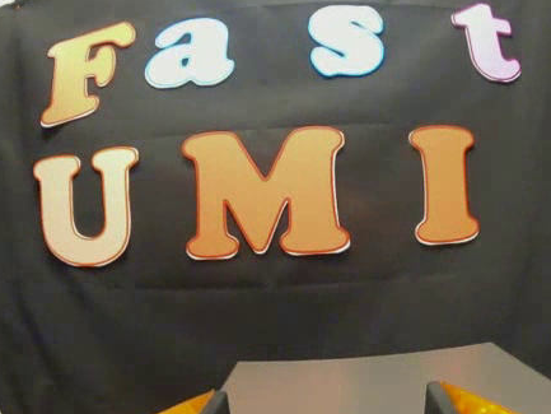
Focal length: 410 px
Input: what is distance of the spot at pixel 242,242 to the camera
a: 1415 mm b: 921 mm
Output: b: 921 mm
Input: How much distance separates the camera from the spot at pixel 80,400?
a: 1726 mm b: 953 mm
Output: b: 953 mm
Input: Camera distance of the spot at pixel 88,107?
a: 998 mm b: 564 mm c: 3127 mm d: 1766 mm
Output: a: 998 mm
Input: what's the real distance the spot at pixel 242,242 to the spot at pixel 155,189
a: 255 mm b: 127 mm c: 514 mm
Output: a: 255 mm
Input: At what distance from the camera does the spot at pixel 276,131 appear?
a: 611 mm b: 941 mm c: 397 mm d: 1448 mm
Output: b: 941 mm
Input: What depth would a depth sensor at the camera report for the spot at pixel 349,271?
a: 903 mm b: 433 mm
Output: a: 903 mm
